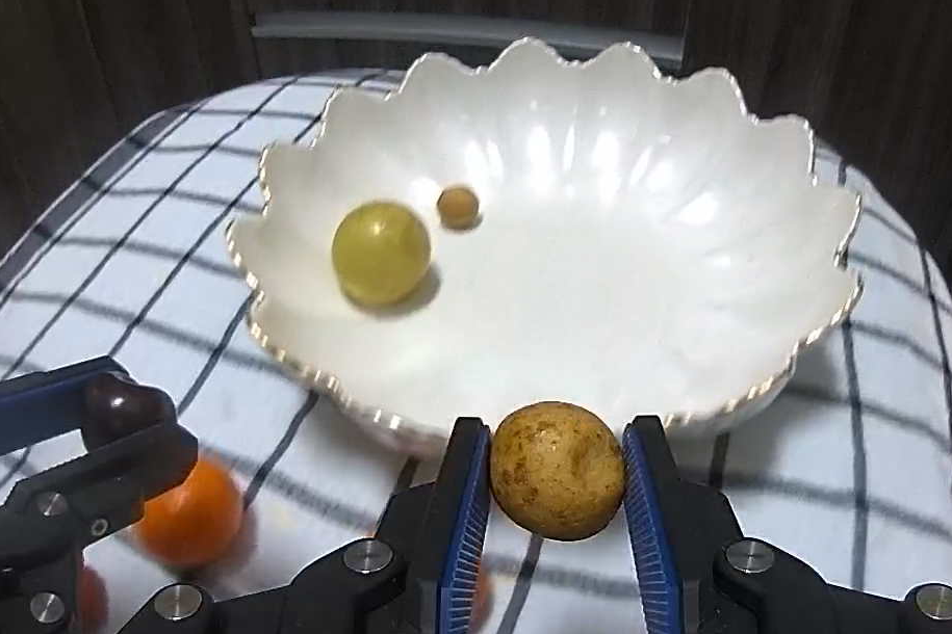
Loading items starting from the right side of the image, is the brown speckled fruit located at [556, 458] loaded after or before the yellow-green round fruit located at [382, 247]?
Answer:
before
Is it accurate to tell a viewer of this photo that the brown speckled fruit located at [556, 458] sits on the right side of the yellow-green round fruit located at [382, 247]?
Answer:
yes
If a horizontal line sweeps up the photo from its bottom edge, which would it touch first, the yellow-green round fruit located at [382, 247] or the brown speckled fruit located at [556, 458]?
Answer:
the brown speckled fruit
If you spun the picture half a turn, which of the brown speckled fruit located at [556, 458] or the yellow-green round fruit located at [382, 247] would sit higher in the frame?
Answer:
the brown speckled fruit
